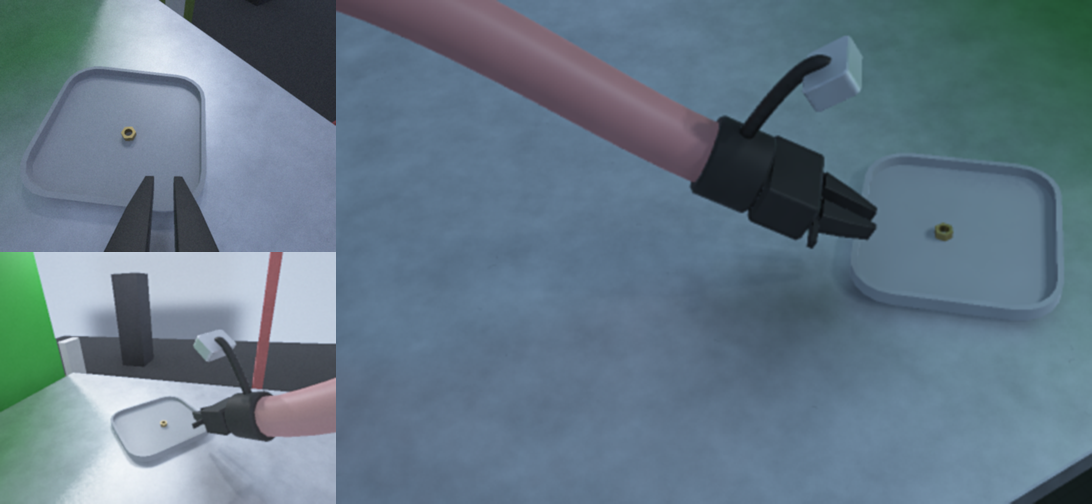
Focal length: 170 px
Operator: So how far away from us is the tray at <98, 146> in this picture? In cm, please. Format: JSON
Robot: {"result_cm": 21.1}
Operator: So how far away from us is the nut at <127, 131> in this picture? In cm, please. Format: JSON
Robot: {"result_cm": 22.0}
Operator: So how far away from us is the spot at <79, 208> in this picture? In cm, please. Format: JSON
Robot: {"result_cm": 17.7}
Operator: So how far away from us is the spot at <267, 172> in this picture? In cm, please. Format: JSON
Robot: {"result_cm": 20.8}
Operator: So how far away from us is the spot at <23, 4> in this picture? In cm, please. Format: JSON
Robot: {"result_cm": 37.9}
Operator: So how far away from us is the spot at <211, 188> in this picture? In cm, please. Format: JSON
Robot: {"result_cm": 19.5}
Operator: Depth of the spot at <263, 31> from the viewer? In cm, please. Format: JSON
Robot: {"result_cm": 200.1}
